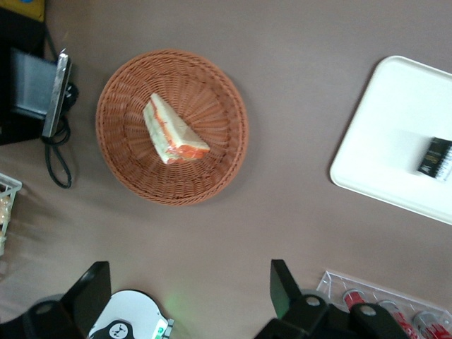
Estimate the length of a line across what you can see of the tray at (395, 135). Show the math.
Actual size ≈ 27.0 cm
Edges: (388, 202), (434, 68)
Size in pixels = √((434 − 388)² + (202 − 68)²) = 142 px
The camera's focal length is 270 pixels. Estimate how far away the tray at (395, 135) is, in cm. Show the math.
Depth = focal length × actual size ÷ size in pixels = 270 × 27.0 ÷ 142 = 51.3 cm
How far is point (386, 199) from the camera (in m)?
0.579
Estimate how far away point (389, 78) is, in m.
0.515
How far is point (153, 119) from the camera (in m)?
0.505
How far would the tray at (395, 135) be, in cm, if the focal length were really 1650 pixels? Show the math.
Depth = focal length × actual size ÷ size in pixels = 1650 × 27.0 ÷ 142 = 313.7 cm
